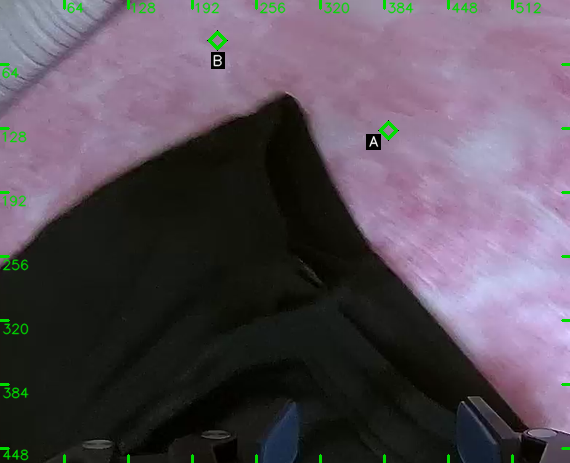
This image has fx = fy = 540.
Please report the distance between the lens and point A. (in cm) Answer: 33.9 cm.
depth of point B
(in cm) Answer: 49.0 cm.
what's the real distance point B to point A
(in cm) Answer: 23.2 cm.
